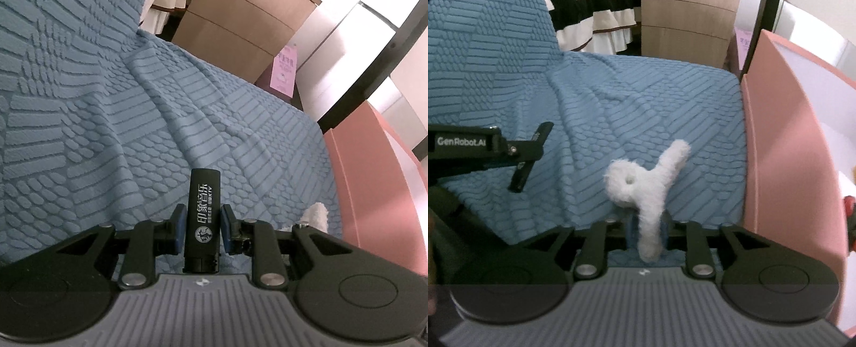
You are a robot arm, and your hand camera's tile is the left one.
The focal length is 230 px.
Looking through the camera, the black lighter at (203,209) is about 13.6cm away.
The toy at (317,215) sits 21.2cm from the camera.
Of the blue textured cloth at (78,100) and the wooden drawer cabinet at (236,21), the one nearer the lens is the blue textured cloth.
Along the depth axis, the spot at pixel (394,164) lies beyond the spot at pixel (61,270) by 18.8cm.
